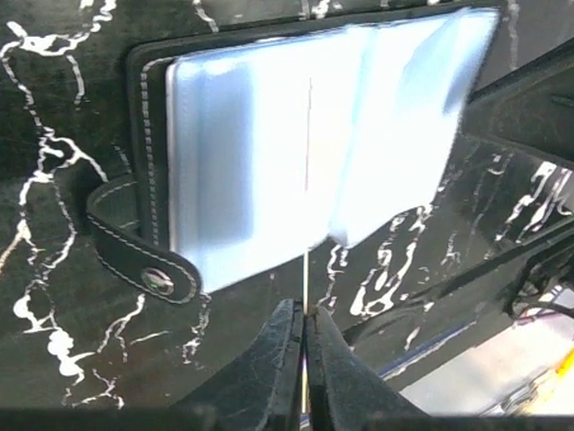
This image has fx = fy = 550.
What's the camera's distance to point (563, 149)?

21.6 cm

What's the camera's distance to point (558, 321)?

69.3 cm

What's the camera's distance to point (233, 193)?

19.2 cm

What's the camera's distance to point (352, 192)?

22.9 cm

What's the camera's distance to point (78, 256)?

18.3 cm

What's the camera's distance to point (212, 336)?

25.7 cm

